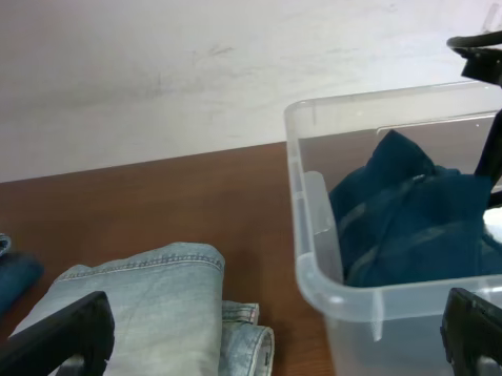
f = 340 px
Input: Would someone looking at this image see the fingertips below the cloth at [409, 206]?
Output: yes
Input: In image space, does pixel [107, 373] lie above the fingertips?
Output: no
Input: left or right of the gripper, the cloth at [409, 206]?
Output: right
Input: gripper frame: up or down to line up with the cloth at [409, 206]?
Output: down
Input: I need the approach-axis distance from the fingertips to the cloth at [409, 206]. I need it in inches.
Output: 6.6 in
